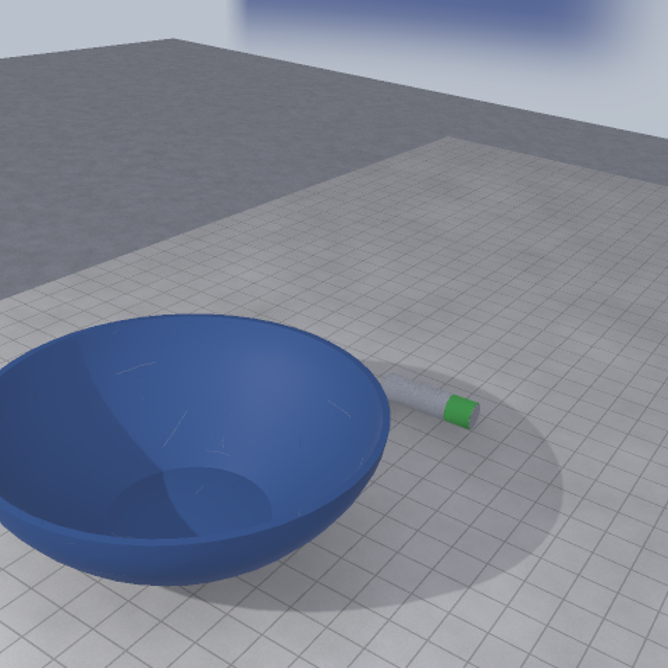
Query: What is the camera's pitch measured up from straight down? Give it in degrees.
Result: 62°
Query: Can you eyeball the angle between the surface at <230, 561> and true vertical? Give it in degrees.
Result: 25°
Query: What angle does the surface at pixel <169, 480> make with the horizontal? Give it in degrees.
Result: 0°
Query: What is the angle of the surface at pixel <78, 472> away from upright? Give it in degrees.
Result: 49°
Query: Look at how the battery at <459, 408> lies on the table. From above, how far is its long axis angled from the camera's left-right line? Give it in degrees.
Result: 33°
